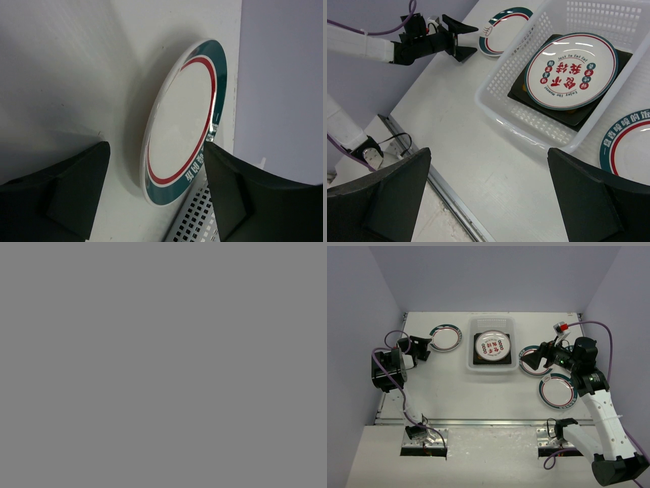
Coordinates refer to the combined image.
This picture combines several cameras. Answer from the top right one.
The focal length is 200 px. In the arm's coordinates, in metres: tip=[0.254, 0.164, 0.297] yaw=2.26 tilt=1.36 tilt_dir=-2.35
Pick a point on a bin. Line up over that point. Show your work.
Bin: pixel (529, 121)
Going straight down, the gripper lands at: (559, 199)
Offset right in the image ≈ -0.040 m
Offset up in the image ≈ 0.182 m
Image right, in the arm's axes = (cos(yaw), sin(yaw)) = (cos(2.26), sin(2.26)) = (-0.636, 0.772)
Image up, in the arm's axes = (-sin(yaw), cos(yaw)) = (-0.772, -0.636)
Move = offset right × image right + offset up × image up = -0.040 × (-0.636, 0.772) + 0.182 × (-0.772, -0.636) = (-0.115, -0.147) m
Goal = tip + move = (0.254, 0.164) + (-0.115, -0.147) = (0.139, 0.017) m
Length of the move = √((-0.115)² + (-0.147)²) = 0.187 m
Lined up already (within 0.02 m)? 0.187 ≥ 0.02, so no
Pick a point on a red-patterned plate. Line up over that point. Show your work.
Red-patterned plate: pixel (572, 70)
Going straight down, the gripper lands at: (559, 199)
Offset right in the image ≈ 0.081 m
Offset up in the image ≈ 0.260 m
Image right, in the arm's axes = (cos(yaw), sin(yaw)) = (cos(2.26), sin(2.26)) = (-0.636, 0.772)
Image up, in the arm's axes = (-sin(yaw), cos(yaw)) = (-0.772, -0.636)
Move = offset right × image right + offset up × image up = 0.081 × (-0.636, 0.772) + 0.260 × (-0.772, -0.636) = (-0.252, -0.103) m
Goal = tip + move = (0.254, 0.164) + (-0.252, -0.103) = (0.002, 0.061) m
Length of the move = √((-0.252)² + (-0.103)²) = 0.272 m
Lined up already (within 0.02 m)? 0.272 ≥ 0.02, so no
